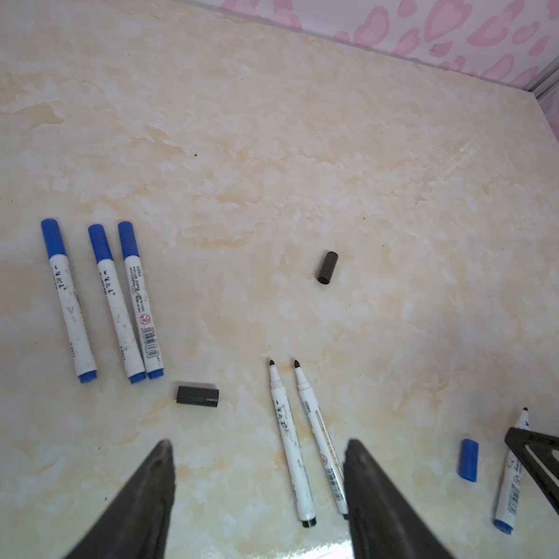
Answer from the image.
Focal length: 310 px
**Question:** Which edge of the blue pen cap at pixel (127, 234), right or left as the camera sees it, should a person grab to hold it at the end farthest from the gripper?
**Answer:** left

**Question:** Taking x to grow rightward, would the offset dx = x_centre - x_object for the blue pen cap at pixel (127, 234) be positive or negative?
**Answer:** positive

